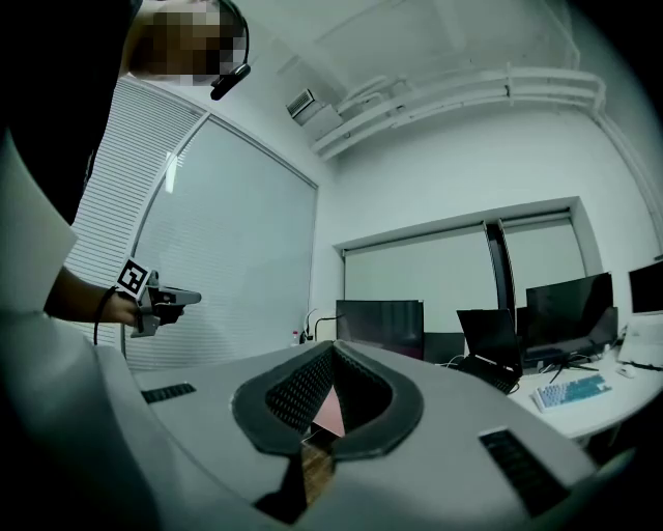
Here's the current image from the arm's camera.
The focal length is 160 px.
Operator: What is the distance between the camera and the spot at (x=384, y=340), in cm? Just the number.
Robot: 88.4
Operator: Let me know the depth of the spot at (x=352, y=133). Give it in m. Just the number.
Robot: 1.415
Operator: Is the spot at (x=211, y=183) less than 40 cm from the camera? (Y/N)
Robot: N
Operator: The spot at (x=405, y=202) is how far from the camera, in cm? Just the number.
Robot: 120.5
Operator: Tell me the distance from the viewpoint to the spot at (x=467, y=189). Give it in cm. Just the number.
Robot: 89.4
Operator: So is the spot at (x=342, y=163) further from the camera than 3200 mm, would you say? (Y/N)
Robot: N
